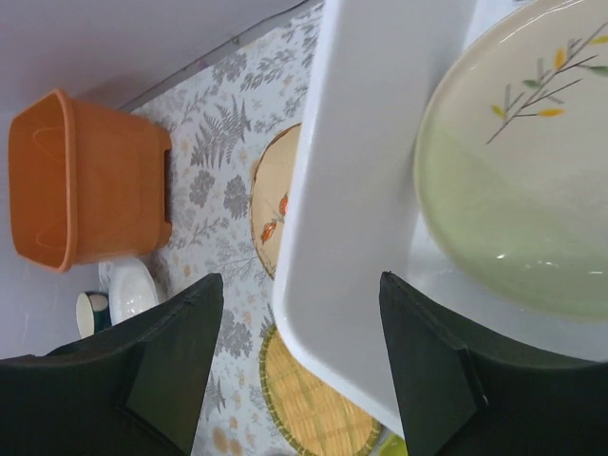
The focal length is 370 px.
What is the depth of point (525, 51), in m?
0.262
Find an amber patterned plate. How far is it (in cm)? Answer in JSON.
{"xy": [273, 175], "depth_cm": 46.2}
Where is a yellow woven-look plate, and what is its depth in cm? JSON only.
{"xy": [321, 425], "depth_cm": 43.2}
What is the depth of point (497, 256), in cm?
26.2
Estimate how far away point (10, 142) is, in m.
0.745
